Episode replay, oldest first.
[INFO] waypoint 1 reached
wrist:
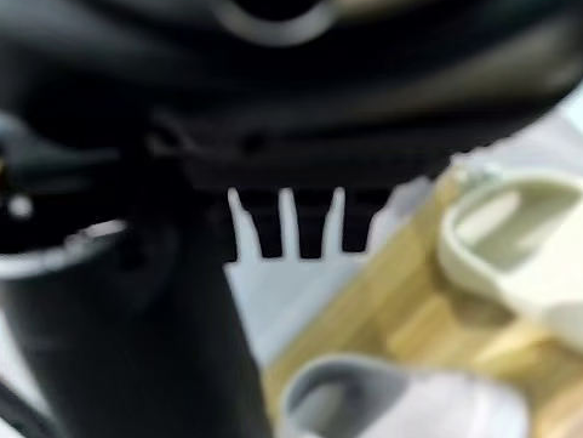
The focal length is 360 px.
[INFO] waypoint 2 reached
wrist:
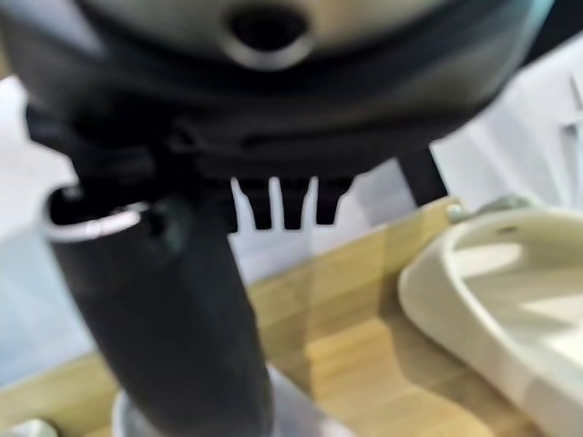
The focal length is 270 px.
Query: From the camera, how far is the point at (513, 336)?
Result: about 10.5cm
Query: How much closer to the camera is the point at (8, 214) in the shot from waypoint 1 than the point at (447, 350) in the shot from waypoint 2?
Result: 6.8cm
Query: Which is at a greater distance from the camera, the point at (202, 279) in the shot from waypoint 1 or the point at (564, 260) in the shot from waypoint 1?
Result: the point at (564, 260) in the shot from waypoint 1
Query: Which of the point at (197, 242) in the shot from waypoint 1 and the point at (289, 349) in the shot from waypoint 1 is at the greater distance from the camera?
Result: the point at (289, 349) in the shot from waypoint 1
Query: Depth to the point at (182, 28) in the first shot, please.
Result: about 4.7cm
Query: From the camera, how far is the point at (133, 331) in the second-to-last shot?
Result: about 5.6cm
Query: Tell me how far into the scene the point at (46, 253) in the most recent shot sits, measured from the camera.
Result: about 30.8cm
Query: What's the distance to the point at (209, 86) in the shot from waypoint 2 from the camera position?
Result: about 4.5cm
